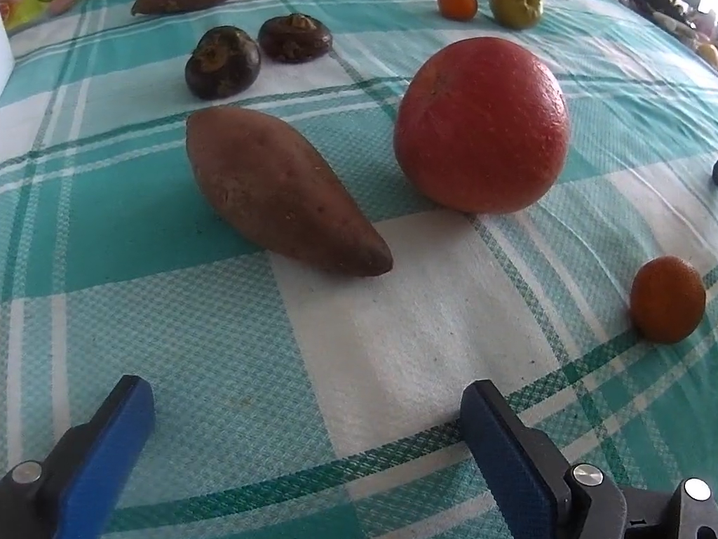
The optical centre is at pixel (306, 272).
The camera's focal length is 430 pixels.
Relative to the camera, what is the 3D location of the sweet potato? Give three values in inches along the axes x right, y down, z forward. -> (-0.3, -0.9, 5.1)
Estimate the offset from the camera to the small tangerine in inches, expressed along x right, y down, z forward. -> (5.1, 0.5, 4.4)
